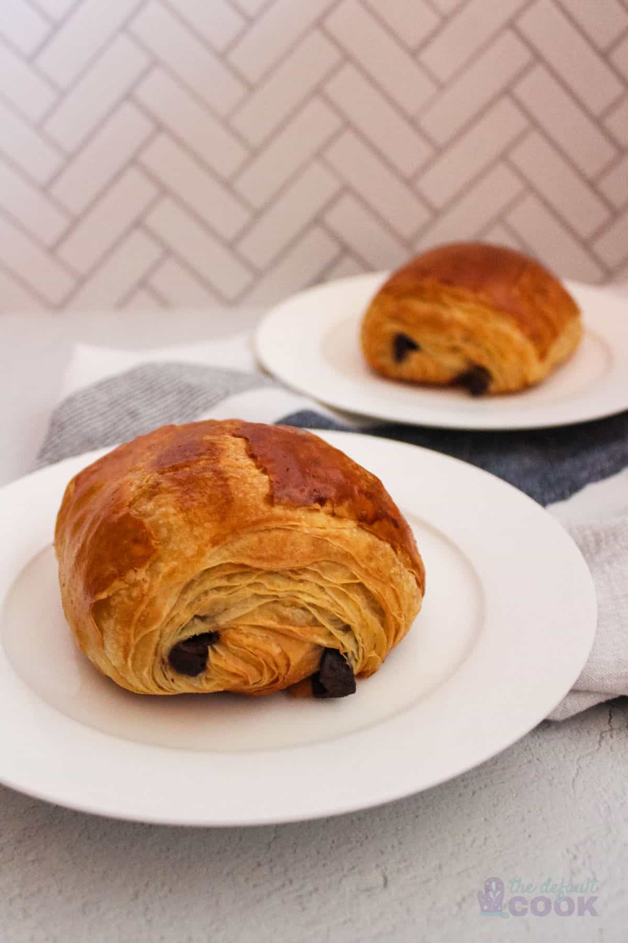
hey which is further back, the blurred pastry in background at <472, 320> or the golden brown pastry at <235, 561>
the blurred pastry in background
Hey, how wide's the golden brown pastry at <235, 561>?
0.081 metres
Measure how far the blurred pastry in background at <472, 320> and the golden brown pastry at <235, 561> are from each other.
0.261 metres
